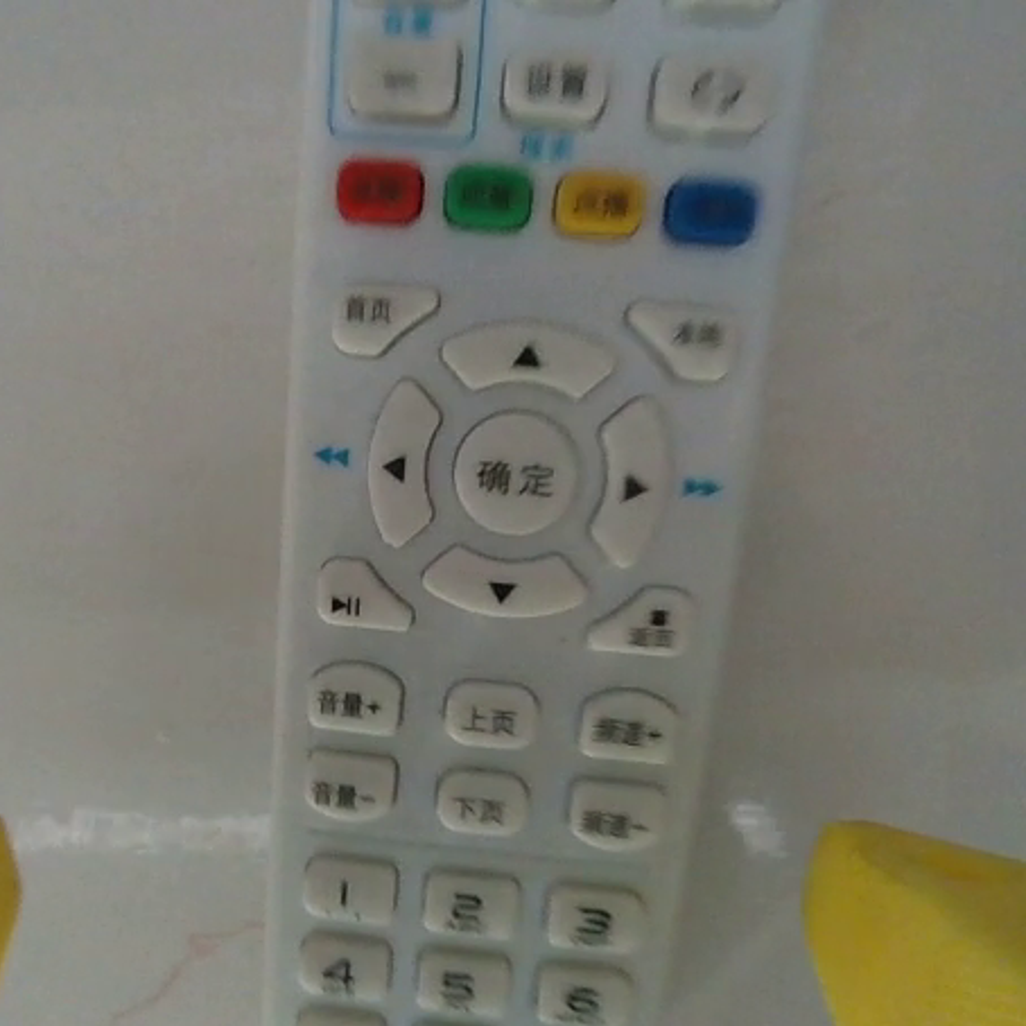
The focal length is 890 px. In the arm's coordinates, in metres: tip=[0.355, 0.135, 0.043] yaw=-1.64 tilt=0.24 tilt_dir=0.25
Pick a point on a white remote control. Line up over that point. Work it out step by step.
White remote control: pixel (545, 181)
Spot straight below the gripper: (414, 826)
Offset right in the picture ≈ 0.011 m
Offset up in the picture ≈ 0.069 m
Picture right, in the arm's axes = (cos(yaw), sin(yaw)) = (cos(-1.64), sin(-1.64)) = (-0.069, -0.998)
Picture up, in the arm's axes = (-sin(yaw), cos(yaw)) = (0.998, -0.069)
Move = offset right × picture right + offset up × picture up = 0.011 × (-0.069, -0.998) + 0.069 × (0.998, -0.069) = (0.068, -0.016) m
Target = tip + move = (0.355, 0.135) + (0.068, -0.016) = (0.423, 0.119) m
Distance to move = √(0.068² + (-0.016)²) = 0.070 m
Lined up before the move (within 0.02 m)? 0.070 ≥ 0.02, so no
